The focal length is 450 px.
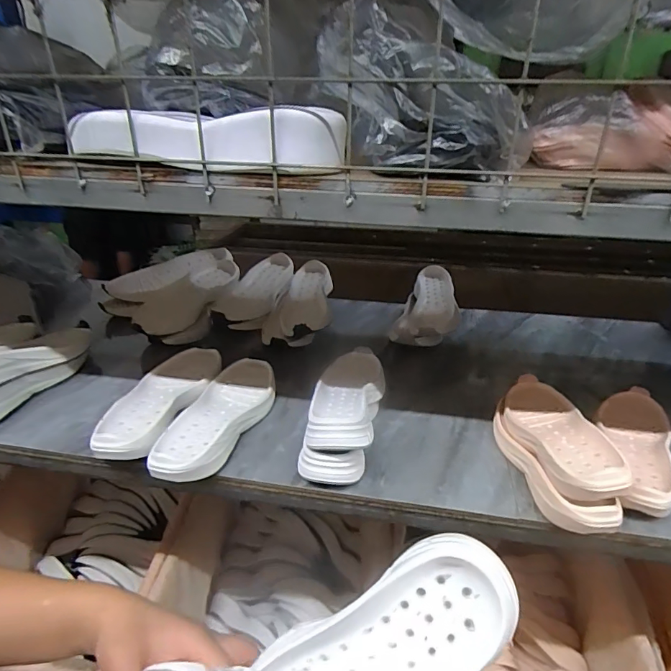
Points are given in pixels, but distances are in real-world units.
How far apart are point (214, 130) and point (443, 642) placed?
1.488ft

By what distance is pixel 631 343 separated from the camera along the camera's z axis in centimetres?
98.1

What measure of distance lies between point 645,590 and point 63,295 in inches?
71.11

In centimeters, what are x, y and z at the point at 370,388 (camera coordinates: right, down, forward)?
(5.2, 7.9, 67.2)

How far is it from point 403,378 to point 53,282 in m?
0.948

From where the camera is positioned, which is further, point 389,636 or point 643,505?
point 643,505

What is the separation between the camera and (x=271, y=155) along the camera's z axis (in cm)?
40.3

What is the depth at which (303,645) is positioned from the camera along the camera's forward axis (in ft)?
1.070

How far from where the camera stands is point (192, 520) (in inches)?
48.75

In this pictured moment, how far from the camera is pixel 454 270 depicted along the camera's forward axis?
5.548 feet

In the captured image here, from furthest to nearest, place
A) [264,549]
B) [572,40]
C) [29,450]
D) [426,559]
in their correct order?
[264,549] → [29,450] → [572,40] → [426,559]

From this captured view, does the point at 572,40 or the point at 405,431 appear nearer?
the point at 572,40

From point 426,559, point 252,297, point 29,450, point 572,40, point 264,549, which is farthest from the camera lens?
point 264,549

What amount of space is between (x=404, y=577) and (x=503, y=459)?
37.7cm

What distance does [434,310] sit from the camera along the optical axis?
0.986 metres

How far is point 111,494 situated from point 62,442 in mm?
742

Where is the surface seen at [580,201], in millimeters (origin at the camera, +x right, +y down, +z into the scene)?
(206, -113, 375)

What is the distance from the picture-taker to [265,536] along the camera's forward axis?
119.6cm

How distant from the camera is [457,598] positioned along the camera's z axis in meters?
0.317

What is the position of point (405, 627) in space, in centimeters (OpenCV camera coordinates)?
(5.0, 20.9, 32.0)

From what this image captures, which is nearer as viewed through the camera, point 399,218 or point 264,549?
point 399,218

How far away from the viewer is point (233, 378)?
79.6cm

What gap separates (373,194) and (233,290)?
691mm
